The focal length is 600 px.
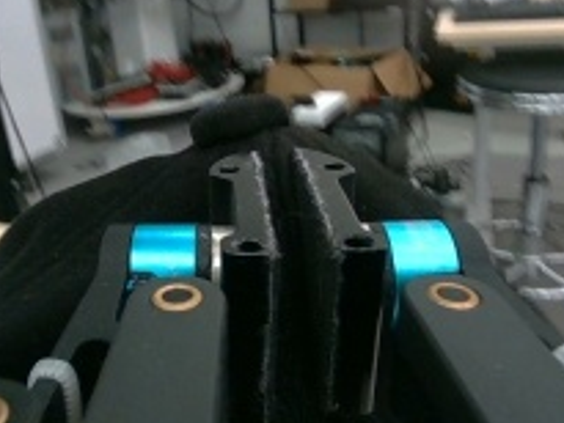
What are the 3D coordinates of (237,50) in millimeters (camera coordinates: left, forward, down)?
(256, 3383, -922)

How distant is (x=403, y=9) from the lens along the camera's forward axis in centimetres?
282.9

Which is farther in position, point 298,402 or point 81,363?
point 298,402

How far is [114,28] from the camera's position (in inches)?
115.96

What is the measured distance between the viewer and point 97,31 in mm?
3002

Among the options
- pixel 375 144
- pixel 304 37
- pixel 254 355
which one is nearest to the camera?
pixel 254 355

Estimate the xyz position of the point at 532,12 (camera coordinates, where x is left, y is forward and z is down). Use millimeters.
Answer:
(-514, 1280, -415)

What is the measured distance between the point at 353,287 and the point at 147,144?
8.726 ft

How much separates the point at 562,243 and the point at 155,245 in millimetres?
1756

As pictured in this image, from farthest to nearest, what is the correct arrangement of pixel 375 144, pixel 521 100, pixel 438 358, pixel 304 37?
pixel 304 37 > pixel 375 144 > pixel 521 100 > pixel 438 358

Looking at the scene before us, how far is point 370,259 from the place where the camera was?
0.084 metres

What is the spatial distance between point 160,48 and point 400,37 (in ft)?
3.946

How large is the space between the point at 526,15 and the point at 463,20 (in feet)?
0.400

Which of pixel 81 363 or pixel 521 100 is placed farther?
pixel 521 100

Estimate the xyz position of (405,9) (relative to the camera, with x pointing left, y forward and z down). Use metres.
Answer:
(-0.568, 2.809, -0.940)

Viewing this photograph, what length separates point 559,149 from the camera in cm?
228.1

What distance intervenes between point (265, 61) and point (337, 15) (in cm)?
45.2

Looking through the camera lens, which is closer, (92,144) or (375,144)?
(375,144)

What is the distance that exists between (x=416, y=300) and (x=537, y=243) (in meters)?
1.450

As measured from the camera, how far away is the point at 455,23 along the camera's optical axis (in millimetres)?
1301

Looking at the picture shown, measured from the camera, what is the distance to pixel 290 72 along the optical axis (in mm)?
2621

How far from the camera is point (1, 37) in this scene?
7.345ft

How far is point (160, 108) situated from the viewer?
2.745m
